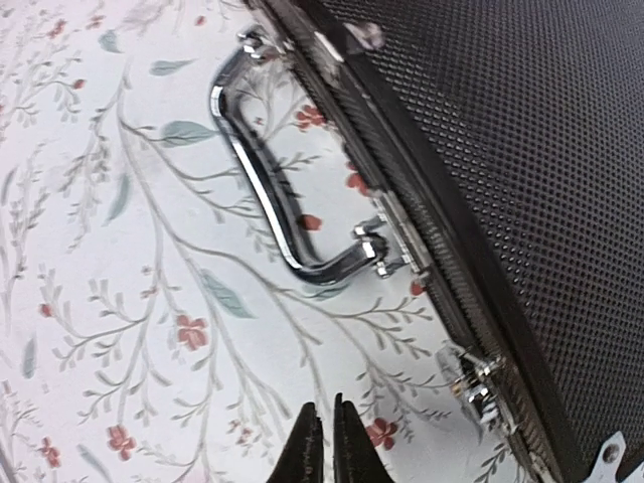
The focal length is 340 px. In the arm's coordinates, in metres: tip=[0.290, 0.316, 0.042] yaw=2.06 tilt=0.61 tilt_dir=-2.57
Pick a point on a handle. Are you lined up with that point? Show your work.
Handle: at (283, 223)
Spot straight below the gripper: (332, 387)
Error right in the picture ≈ -0.018 m
Error up in the picture ≈ 0.065 m
Picture right, in the arm's axes = (cos(yaw), sin(yaw)) = (cos(2.06), sin(2.06)) = (-0.470, 0.883)
Picture up, in the arm's axes = (-sin(yaw), cos(yaw)) = (-0.883, -0.470)
Move = error right · picture right + error up · picture up = -0.018 · (-0.470, 0.883) + 0.065 · (-0.883, -0.470) = (-0.049, -0.046) m
New position = tip + move = (0.290, 0.316) + (-0.049, -0.046) = (0.241, 0.270) m
Length of the move = √((-0.049)² + (-0.046)²) = 0.067 m
Lined up (within 0.02 m)? 0.067 ≥ 0.02, so no
